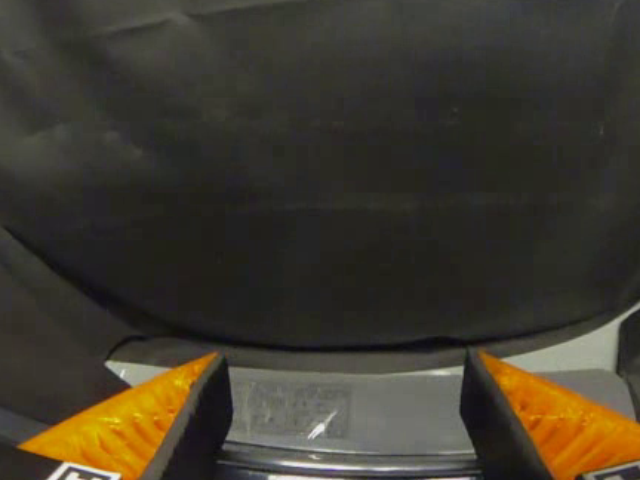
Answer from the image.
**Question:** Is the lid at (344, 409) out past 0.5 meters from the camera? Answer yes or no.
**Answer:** no

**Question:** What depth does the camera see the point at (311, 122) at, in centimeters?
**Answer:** 71.1 centimeters

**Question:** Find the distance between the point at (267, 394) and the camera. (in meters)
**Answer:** 0.371 meters

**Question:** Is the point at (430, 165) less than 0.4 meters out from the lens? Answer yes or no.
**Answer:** no

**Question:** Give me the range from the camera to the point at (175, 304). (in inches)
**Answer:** 41.4 inches

